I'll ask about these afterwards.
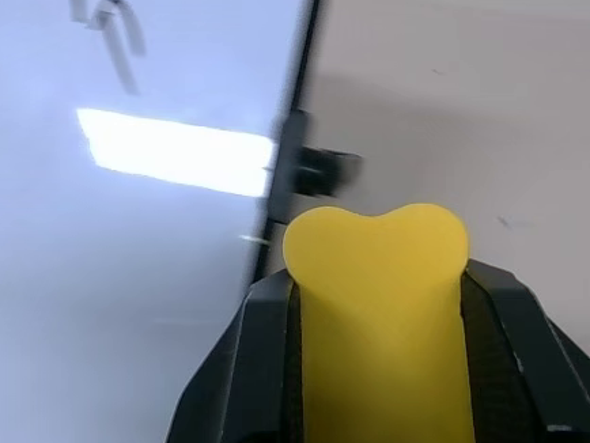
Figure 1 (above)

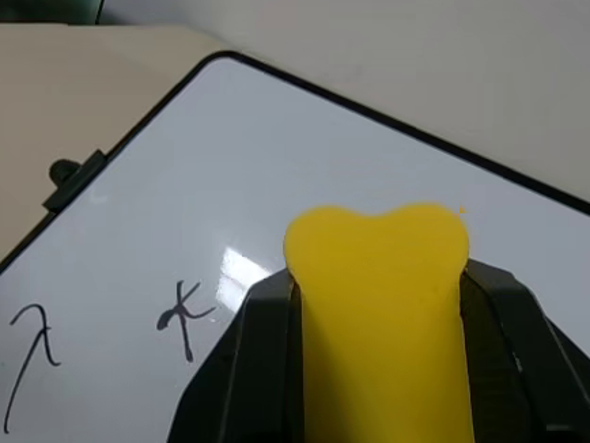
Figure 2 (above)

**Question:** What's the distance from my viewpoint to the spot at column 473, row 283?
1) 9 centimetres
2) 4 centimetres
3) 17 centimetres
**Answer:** 1

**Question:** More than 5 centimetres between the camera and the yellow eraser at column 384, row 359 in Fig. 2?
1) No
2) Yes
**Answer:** 2

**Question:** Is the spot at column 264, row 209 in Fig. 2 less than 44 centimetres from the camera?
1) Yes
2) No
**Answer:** 1

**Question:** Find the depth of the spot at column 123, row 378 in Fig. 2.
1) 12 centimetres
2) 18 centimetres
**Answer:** 2

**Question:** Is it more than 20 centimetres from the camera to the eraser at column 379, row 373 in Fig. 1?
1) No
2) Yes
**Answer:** 1

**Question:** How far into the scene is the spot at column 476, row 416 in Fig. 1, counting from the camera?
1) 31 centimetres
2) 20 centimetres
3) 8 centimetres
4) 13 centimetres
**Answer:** 3

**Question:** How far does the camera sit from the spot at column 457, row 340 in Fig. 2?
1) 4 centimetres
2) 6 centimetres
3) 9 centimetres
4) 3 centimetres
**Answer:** 3

